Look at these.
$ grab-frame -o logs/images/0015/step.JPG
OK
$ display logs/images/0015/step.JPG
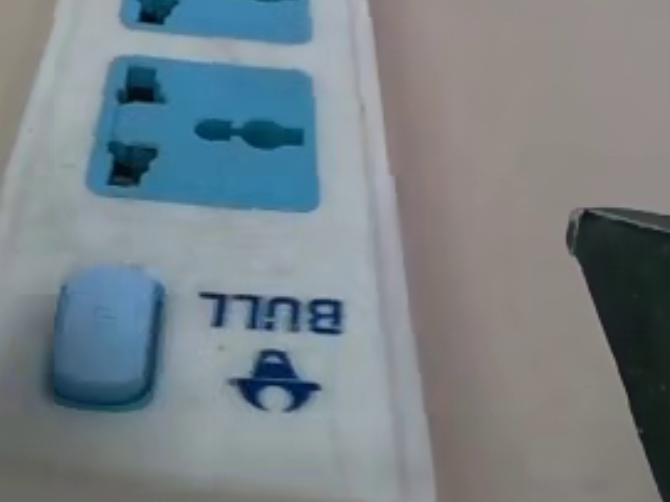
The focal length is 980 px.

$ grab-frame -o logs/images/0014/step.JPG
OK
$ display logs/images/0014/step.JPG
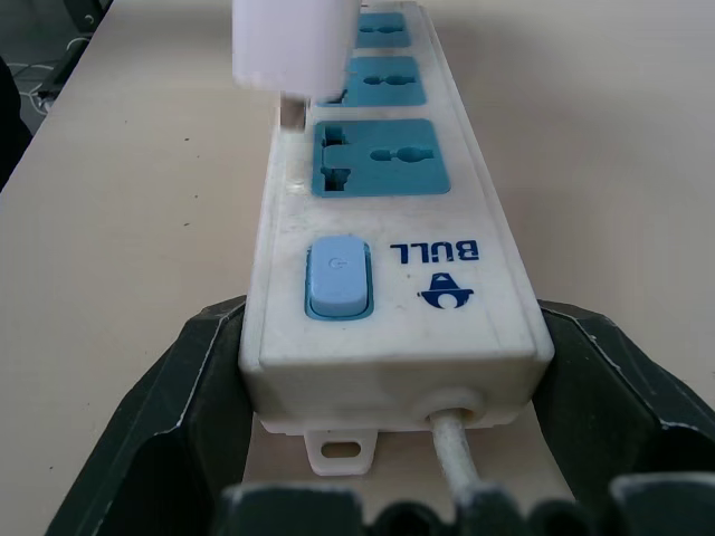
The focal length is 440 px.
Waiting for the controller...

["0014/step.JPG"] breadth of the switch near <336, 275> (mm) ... 12
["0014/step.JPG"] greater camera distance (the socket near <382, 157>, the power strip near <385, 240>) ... socket
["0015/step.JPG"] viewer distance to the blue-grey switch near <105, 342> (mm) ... 112
